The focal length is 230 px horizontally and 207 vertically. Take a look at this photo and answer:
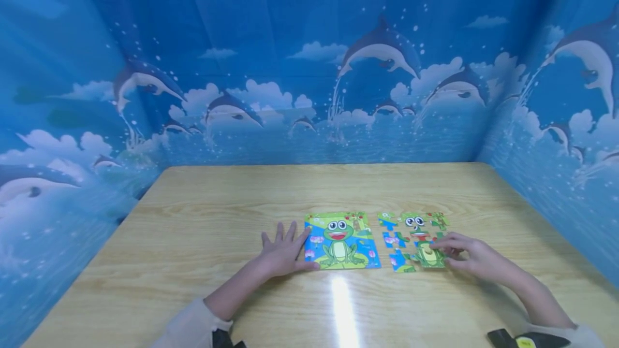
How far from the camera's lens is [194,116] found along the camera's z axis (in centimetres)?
62.7

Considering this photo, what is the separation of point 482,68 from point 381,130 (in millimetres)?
274

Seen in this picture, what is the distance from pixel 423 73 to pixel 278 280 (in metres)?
0.605

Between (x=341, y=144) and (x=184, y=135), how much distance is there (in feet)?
1.491

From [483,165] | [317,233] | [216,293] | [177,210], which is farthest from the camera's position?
[483,165]

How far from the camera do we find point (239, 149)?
27.01 inches

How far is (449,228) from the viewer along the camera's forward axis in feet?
1.697

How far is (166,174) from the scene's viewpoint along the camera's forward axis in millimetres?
687

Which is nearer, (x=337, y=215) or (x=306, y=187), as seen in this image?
(x=337, y=215)

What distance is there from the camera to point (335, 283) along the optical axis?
0.423 meters

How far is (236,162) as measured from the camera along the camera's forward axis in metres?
0.715

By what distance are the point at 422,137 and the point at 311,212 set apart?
1.320ft

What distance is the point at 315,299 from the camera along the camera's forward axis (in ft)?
1.316

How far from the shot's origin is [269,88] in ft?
1.865

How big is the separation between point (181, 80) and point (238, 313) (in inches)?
23.01

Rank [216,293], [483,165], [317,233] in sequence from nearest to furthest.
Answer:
[216,293], [317,233], [483,165]

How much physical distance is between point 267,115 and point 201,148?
242mm

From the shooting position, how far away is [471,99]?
59.5 centimetres

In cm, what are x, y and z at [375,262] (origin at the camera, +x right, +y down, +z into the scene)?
(13.0, 19.3, 45.2)

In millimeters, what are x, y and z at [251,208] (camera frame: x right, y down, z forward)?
(-147, 95, 580)

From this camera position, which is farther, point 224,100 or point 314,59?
point 224,100

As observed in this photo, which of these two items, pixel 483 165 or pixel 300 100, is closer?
pixel 300 100

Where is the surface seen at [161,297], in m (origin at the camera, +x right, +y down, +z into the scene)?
(-0.267, 0.244, 0.413)
